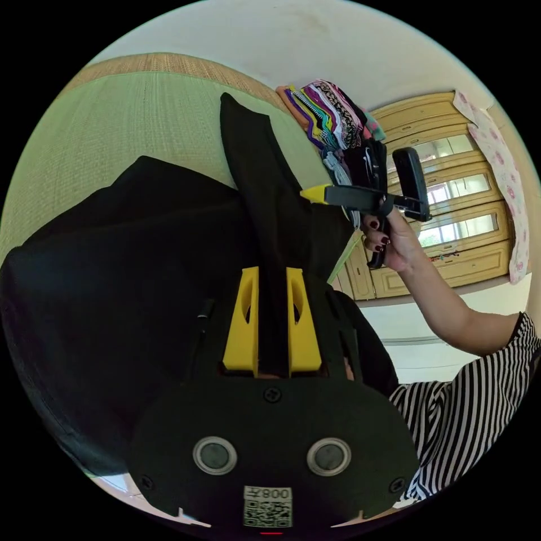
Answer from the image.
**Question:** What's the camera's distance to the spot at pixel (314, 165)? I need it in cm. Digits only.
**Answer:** 64

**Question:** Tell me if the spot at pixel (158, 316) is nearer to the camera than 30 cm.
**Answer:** yes

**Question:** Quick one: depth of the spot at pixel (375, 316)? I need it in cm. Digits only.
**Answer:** 185

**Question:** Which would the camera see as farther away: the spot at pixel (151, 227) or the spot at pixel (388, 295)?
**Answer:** spot at pixel (388, 295)

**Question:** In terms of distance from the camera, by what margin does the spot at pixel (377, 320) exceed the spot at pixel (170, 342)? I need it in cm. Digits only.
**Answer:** 170

